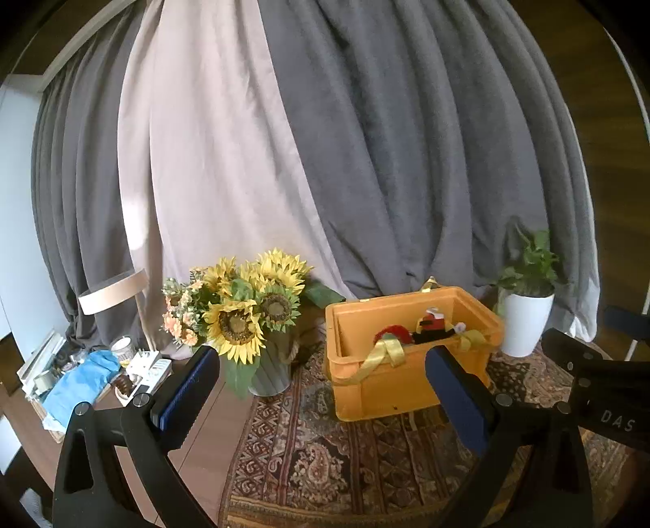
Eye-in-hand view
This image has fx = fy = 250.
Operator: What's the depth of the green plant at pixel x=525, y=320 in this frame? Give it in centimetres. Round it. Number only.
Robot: 37
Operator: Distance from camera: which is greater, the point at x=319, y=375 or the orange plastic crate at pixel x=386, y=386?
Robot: point at x=319, y=375
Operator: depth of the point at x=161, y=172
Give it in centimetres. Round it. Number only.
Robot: 45
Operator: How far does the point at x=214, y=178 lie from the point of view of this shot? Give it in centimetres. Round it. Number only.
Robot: 47
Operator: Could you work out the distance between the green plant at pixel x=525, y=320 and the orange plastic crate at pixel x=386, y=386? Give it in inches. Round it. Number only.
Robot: 13
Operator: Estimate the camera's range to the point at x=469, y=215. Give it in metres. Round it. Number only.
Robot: 0.44
